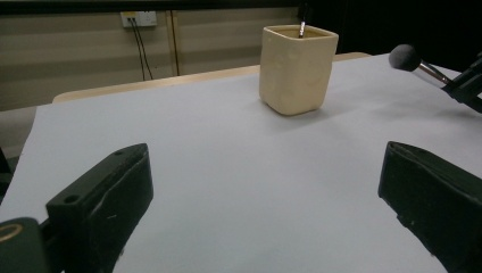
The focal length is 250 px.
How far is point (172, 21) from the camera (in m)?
1.377
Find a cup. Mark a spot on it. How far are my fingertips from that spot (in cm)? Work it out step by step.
Where the fingertips would meet: at (262, 152), depth ≈ 11.4 cm
Cup: at (297, 58), depth ≈ 30.2 cm
Forward = object depth − fingertip depth = 30.2 − 11.4 = 18.8 cm
Right of the fingertips ≈ 5.9 cm
Down from the fingertips ≈ -10.3 cm
Straight-line distance = √(forward² + right² + down²) = √(18.8² + 5.9² + (-10.3)²) = 22.2 cm
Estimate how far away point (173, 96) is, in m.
0.402
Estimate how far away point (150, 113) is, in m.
0.355
